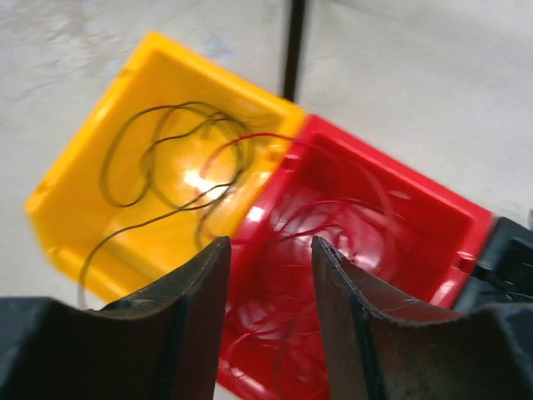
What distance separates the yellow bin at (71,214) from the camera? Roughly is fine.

About 0.21 metres.

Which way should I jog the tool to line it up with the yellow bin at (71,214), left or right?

Left.

